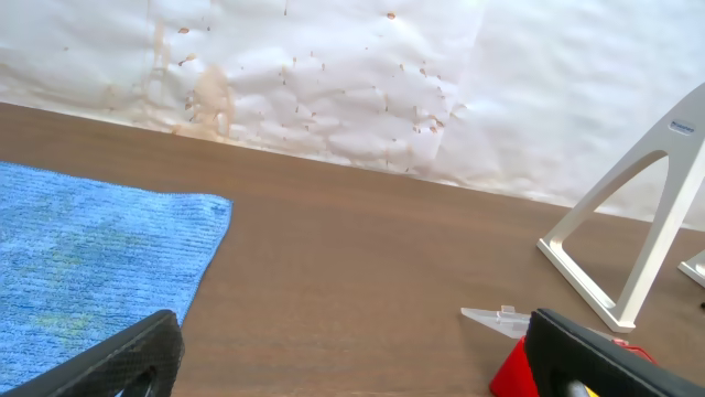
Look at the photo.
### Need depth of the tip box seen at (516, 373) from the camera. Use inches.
It's roughly 11.1 in from the lens.

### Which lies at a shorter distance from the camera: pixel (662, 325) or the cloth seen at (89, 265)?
Should be the cloth seen at (89, 265).

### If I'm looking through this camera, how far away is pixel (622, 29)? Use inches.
About 23.2 in from the camera.

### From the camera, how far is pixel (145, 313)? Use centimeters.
Estimated at 27.7 cm.

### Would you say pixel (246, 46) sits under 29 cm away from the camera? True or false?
false

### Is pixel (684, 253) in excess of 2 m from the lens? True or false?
false

